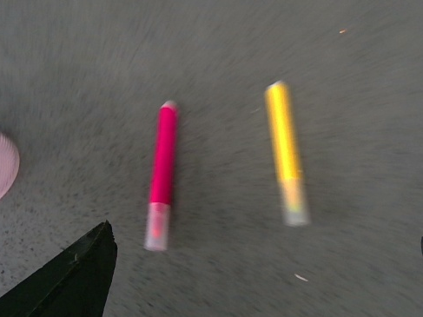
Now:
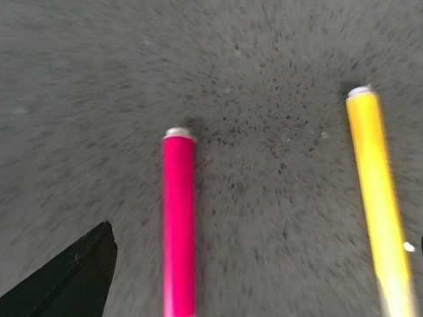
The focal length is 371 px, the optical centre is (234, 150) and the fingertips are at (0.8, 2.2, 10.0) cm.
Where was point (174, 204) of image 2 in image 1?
[162, 147]
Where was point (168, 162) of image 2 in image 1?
[160, 123]
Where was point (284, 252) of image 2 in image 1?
[226, 173]
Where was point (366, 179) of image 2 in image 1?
[275, 135]
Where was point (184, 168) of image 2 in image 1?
[170, 126]
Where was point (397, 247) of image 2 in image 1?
[292, 167]
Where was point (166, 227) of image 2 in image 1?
[156, 159]
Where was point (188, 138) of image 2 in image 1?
[174, 109]
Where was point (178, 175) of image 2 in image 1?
[166, 130]
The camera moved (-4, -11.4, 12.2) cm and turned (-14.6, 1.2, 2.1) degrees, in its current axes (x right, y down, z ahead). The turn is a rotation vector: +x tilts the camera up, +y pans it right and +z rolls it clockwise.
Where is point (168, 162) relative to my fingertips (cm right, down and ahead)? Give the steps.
Match in image 1: (160, 123)
Lens distortion: small
Without the rotation = (160, 123) rotated by (14.6, -1.2, -2.1) degrees = (145, 27)
Shift in y = 27 - 162 = -135 px
Pixels from centre = 27 - 150 = -123 px
Depth = (focal length * move down - pixels from centre * move ahead) / shift = (371 * (-11.4) - (-123) * 12.2) / (-135) = (-4229.4 - (-1500.6)) / (-135) = -2728.8 / (-135) = 20.2 cm
Right of the camera = (x - centre x) * depth / focal length = (168 - 234) * 20.2 / 371 = -3.6 cm
Down from the camera = (y - centre y) * depth / focal length = (162 - 150) * 20.2 / 371 = 0.7 cm
From the fingertips = (right, down, depth) - fingertips = (-3.6, 0.7, 20.2) - (0.8, 2.2, 10.0) = (-4.4, -1.5, 10.2) cm
Would closing now pinch that exact spot? no
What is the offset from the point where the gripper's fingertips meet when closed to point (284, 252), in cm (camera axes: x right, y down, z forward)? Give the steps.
Match in image 1: (226, 173)
Lens distortion: small
Without the rotation = (226, 173) rotated by (14.6, -1.2, -2.1) degrees = (217, 78)
Shift in y = 78 - 252 = -174 px
Pixels from centre = 78 - 150 = -72 px
Depth = (focal length * move down - pixels from centre * move ahead) / shift = (371 * (-11.4) - (-72) * 12.2) / (-174) = (-4229.4 - (-878.4)) / (-174) = -3351 / (-174) = 19.3 cm
Right of the camera = (x - centre x) * depth / focal length = (284 - 234) * 19.3 / 371 = 2.6 cm
Down from the camera = (y - centre y) * depth / focal length = (252 - 150) * 19.3 / 371 = 5.3 cm
From the fingertips = (right, down, depth) - fingertips = (2.6, 5.3, 19.3) - (0.8, 2.2, 10.0) = (1.8, 3.1, 9.3) cm
Would closing now pinch that exact spot? no
